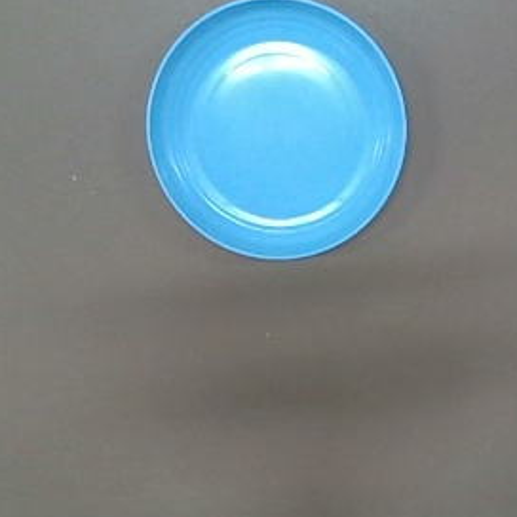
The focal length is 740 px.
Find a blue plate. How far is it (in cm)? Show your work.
Pixel: (278, 116)
Edge pixels: (149, 127), (405, 127)
Span in the image = 405 - 149 = 256 px
Real span ~ 19.7 cm
Distance from the camera = focal length * real span / span in the image = 740 * 19.7 / 256 = 56.9 cm
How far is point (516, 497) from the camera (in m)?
0.677
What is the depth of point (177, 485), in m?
0.671
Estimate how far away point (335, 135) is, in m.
0.579
